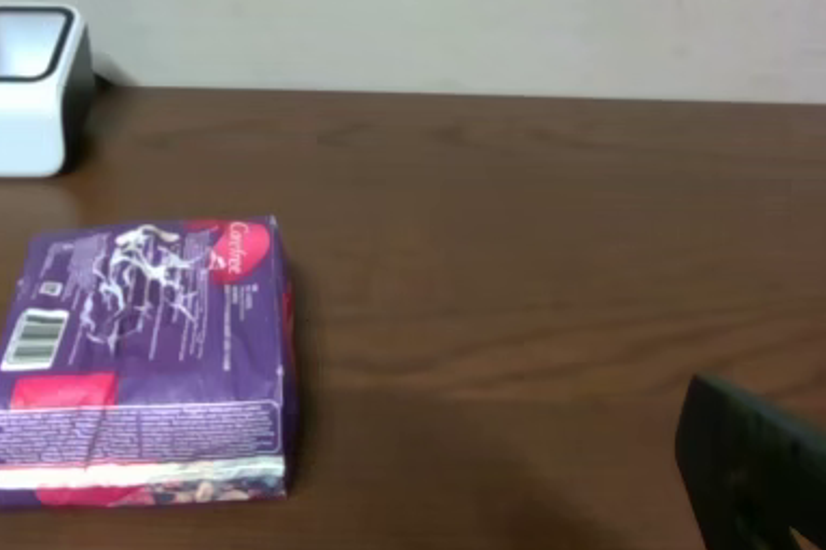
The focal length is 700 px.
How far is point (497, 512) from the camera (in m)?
0.267
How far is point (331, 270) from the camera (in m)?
0.395
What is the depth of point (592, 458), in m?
0.287
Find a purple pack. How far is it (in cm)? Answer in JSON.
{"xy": [132, 406], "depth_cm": 24.3}
